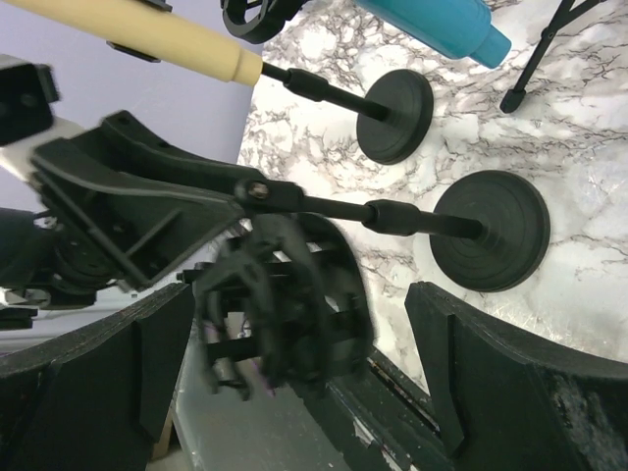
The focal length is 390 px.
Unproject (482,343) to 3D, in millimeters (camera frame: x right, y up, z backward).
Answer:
(36, -23, -84)

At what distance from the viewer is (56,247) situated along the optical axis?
0.28 meters

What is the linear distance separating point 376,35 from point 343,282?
0.44 m

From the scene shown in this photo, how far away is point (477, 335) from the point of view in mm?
87

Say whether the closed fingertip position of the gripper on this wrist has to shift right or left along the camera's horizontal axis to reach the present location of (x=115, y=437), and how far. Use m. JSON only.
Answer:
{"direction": "left", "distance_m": 0.042}

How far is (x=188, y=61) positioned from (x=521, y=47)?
285mm

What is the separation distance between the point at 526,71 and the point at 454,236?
146mm

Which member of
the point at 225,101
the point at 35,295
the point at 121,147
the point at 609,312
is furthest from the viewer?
the point at 225,101

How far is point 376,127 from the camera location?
459 millimetres

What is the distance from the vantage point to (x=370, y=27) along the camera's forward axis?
0.51m

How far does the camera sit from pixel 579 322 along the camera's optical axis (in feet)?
0.94

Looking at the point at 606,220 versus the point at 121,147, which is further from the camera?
the point at 606,220

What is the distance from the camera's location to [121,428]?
9.3 cm

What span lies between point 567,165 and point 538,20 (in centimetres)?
13.4

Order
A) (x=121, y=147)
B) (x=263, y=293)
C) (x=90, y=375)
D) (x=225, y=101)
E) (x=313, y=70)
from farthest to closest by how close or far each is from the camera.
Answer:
(x=225, y=101) > (x=313, y=70) > (x=121, y=147) > (x=263, y=293) > (x=90, y=375)

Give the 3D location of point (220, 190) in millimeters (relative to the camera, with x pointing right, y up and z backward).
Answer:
(-58, 28, -231)

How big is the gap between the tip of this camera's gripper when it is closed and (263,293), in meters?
0.02

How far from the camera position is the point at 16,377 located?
62mm

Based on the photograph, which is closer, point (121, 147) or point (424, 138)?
point (121, 147)

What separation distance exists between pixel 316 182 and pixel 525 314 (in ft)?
1.16

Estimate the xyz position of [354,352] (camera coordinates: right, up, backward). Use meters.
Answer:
(0.016, -0.050, -0.166)

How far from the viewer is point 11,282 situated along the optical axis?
263mm

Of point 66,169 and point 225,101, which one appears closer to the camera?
point 66,169

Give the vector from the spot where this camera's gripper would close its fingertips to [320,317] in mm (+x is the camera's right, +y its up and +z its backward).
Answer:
(8, -13, -7)

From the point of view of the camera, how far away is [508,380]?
0.07 metres

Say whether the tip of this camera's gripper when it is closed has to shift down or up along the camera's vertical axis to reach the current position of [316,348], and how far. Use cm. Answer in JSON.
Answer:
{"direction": "down", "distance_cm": 2.6}
